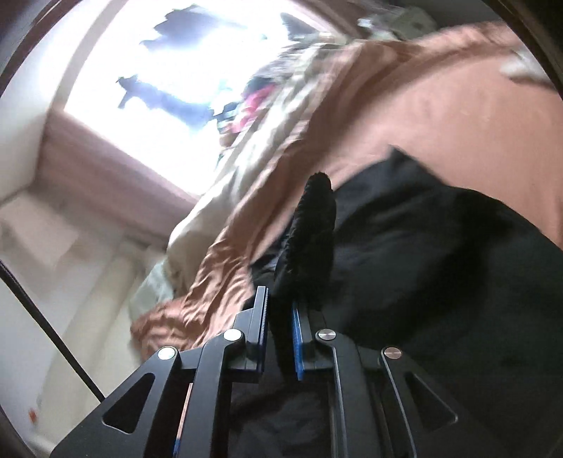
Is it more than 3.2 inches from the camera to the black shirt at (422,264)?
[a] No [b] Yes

b

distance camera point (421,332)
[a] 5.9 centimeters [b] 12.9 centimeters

b

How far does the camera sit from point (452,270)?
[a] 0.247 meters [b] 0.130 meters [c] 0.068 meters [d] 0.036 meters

b

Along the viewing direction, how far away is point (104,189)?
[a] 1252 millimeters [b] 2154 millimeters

a

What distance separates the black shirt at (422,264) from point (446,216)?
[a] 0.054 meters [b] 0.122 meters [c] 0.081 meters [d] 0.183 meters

a

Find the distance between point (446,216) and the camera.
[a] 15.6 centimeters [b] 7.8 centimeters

a

